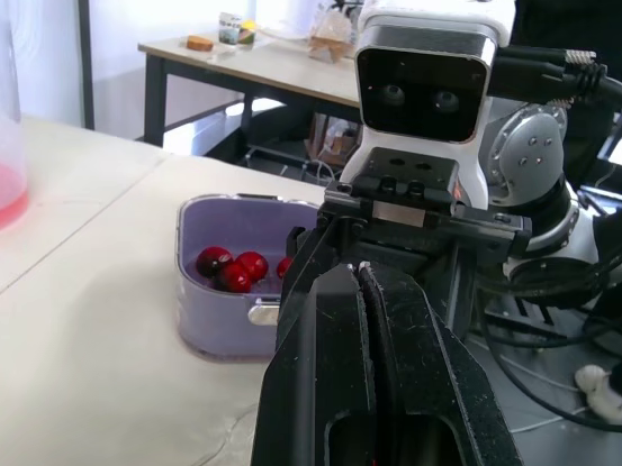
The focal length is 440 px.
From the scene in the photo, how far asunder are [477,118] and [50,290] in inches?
14.38

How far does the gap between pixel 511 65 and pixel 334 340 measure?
10.3 centimetres

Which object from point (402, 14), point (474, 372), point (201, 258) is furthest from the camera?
point (201, 258)

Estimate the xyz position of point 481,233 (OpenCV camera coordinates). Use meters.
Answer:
(0.057, 0.000, 0.147)

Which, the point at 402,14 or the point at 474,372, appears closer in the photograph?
the point at 474,372

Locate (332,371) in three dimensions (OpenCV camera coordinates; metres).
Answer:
(0.003, 0.019, 0.060)

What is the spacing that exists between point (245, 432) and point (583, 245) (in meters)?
0.243

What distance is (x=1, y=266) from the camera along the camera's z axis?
385 millimetres

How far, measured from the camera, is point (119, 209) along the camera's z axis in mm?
499

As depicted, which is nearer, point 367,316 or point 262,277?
point 367,316

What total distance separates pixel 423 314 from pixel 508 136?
18.2cm

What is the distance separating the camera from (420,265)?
154 mm

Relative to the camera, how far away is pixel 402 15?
13.0 centimetres

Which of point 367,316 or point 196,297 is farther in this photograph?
point 196,297

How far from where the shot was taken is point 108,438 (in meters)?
0.263

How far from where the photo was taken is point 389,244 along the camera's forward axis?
159 mm

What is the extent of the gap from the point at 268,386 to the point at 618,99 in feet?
0.426

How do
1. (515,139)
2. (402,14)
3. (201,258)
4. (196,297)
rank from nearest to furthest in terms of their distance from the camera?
1. (402,14)
2. (515,139)
3. (196,297)
4. (201,258)

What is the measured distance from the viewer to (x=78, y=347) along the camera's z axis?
0.320 metres

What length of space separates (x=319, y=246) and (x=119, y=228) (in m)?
0.372

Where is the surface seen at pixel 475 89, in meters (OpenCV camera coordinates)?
(0.048, -0.042, 0.129)

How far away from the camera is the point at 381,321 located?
0.224ft

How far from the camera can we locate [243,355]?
0.334m
